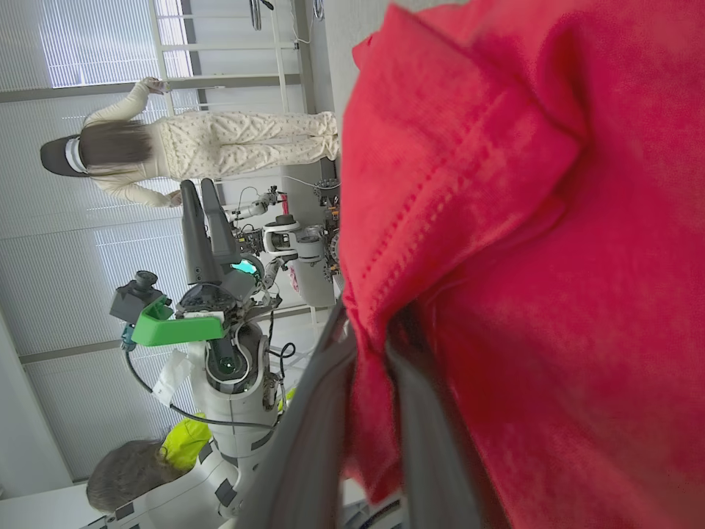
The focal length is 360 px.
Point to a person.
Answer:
[206, 148]

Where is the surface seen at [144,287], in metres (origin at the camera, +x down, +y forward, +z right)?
(0.021, 0.329, -0.188)

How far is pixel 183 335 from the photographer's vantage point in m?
0.293

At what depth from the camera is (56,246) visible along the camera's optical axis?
248.9 centimetres

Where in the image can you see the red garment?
(588, 294)

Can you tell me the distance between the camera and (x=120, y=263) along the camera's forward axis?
2.556m

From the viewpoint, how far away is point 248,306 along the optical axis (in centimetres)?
34.5

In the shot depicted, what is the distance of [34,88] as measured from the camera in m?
2.302

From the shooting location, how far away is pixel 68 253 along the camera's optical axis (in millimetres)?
2508

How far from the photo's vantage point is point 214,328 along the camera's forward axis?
11.68 inches

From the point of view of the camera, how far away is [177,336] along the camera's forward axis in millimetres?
292
